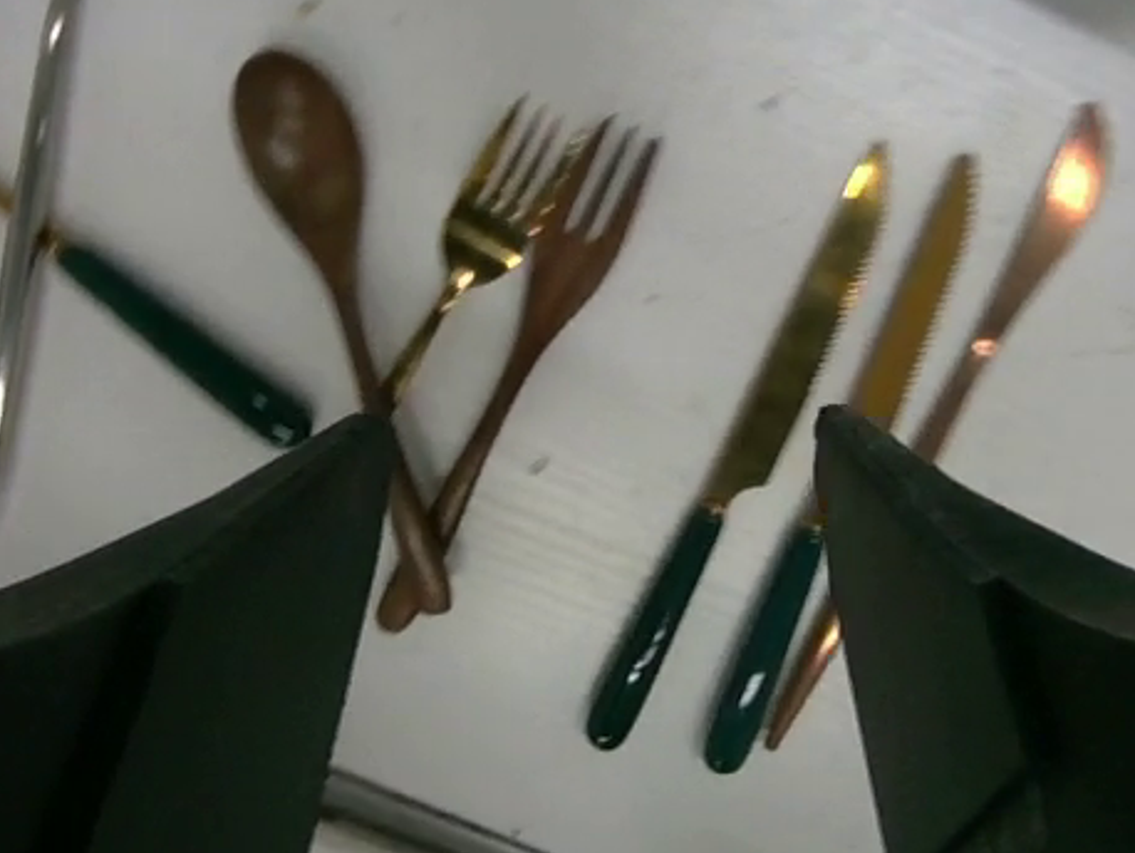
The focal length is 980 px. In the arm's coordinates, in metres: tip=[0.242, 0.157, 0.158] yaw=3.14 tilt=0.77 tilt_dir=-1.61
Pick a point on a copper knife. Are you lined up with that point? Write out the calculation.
Copper knife: pixel (1014, 261)
Going straight down, the gripper lands at: (602, 325)
Gap right in the image ≈ 0.118 m
Gap up in the image ≈ 0.017 m
Image right, in the arm's axes = (cos(yaw), sin(yaw)) = (cos(3.14), sin(3.14)) = (-1.000, 0.002)
Image up, in the arm's axes = (-sin(yaw), cos(yaw)) = (-0.002, -1.000)
Move = gap right × image right + gap up × image up = 0.118 × (-1.000, 0.002) + 0.017 × (-0.002, -1.000) = (-0.118, -0.017) m
Goal = tip + move = (0.242, 0.157) + (-0.118, -0.017) = (0.124, 0.140) m
Distance to move = √((-0.118)² + (-0.017)²) = 0.119 m
Lined up (within 0.02 m)? 0.119 ≥ 0.02, so no
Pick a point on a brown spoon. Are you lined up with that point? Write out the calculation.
Brown spoon: pixel (311, 177)
Going straight down, the gripper lands at: (602, 325)
Gap right in the image ≈ -0.077 m
Gap up in the image ≈ 0.043 m
Image right, in the arm's axes = (cos(yaw), sin(yaw)) = (cos(3.14), sin(3.14)) = (-1.000, 0.002)
Image up, in the arm's axes = (-sin(yaw), cos(yaw)) = (-0.002, -1.000)
Move = gap right × image right + gap up × image up = -0.077 × (-1.000, 0.002) + 0.043 × (-0.002, -1.000) = (0.077, -0.043) m
Goal = tip + move = (0.242, 0.157) + (0.077, -0.043) = (0.319, 0.114) m
Distance to move = √(0.077² + (-0.043)²) = 0.088 m
Lined up (within 0.02 m)? 0.088 ≥ 0.02, so no
